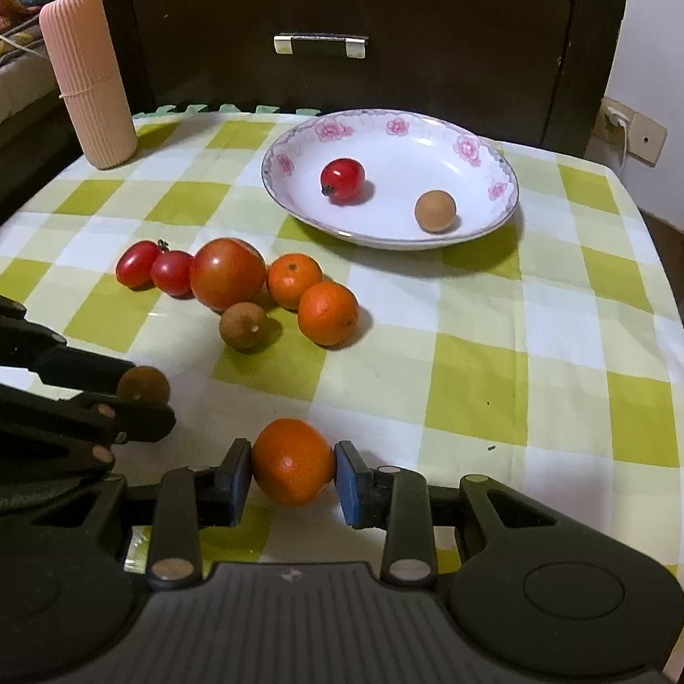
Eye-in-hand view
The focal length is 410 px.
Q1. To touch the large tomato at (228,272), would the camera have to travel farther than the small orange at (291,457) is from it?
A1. yes

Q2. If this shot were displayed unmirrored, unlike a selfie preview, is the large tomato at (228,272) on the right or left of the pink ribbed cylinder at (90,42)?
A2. right

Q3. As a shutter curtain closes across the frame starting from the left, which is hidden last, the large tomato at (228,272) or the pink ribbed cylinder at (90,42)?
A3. the large tomato

